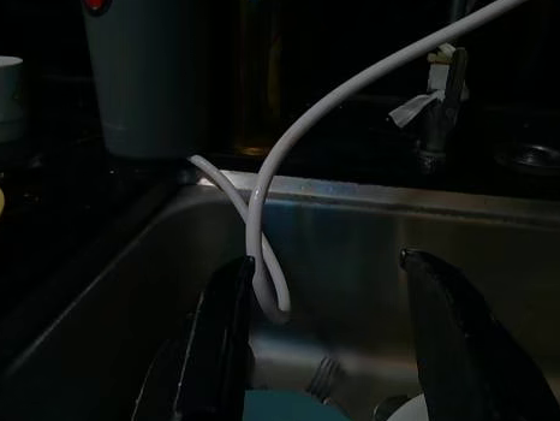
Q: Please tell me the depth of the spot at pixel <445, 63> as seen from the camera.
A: 0.446 metres
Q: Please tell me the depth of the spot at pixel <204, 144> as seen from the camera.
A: 0.502 metres
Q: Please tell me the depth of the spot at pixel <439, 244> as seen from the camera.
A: 0.466 metres
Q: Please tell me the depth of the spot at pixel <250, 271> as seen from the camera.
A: 0.097 metres
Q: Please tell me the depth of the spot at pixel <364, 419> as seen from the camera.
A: 0.482 metres
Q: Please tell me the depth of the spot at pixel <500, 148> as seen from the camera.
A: 0.502 metres
